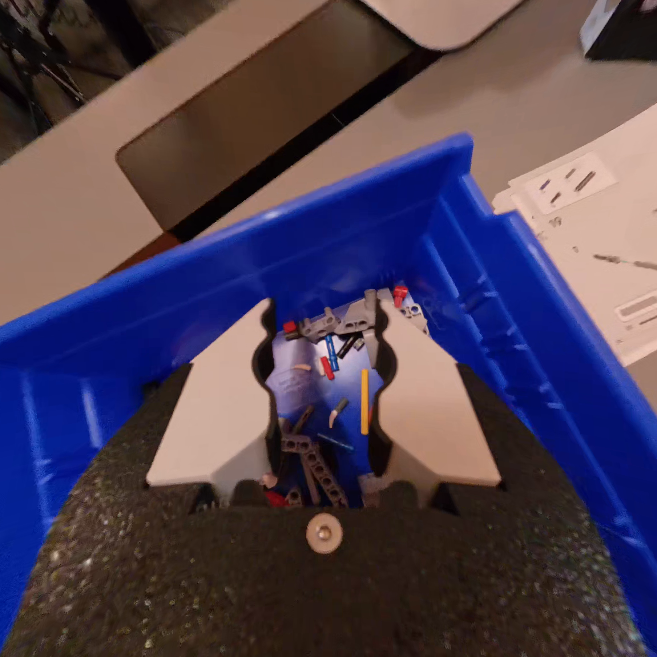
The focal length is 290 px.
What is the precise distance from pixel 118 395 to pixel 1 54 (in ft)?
7.176

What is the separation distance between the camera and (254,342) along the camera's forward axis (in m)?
0.102

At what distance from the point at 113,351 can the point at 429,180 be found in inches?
6.38

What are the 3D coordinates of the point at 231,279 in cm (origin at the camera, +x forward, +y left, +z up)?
(12.6, 4.2, 2.1)

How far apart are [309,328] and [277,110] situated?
18.9 cm

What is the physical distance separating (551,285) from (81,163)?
0.347m

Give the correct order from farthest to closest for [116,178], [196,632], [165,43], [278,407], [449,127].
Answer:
1. [165,43]
2. [116,178]
3. [449,127]
4. [278,407]
5. [196,632]

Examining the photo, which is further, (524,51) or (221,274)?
(524,51)

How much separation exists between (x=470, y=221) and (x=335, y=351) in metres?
0.108

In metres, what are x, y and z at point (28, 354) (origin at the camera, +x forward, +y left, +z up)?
(0.119, 0.124, -0.011)

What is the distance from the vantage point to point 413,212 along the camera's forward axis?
0.130 metres

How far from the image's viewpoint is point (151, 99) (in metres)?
0.258

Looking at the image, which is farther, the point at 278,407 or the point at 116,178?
the point at 116,178

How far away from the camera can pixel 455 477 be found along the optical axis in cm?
6.2

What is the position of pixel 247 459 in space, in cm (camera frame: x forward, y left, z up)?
(6.7, 1.9, -3.0)

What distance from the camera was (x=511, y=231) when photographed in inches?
3.84

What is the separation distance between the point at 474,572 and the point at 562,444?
0.094 m

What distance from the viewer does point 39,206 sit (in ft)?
0.808

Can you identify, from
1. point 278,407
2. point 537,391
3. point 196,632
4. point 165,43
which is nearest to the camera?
point 196,632

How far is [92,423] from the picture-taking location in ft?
0.481

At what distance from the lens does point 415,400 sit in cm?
8.1

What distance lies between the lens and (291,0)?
10.45 inches
